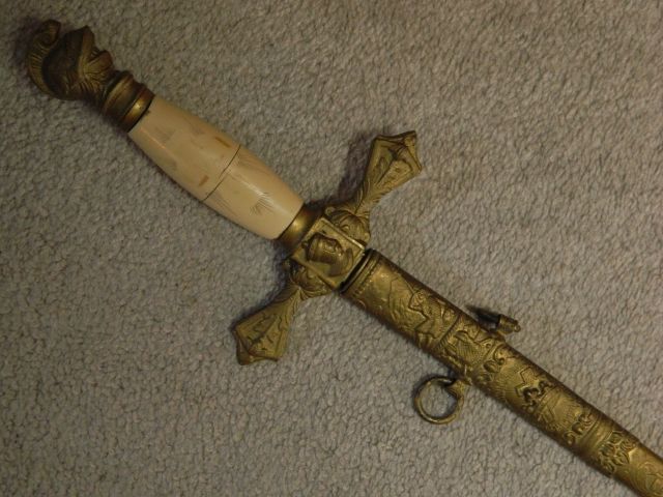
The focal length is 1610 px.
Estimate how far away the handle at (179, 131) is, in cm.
71.5
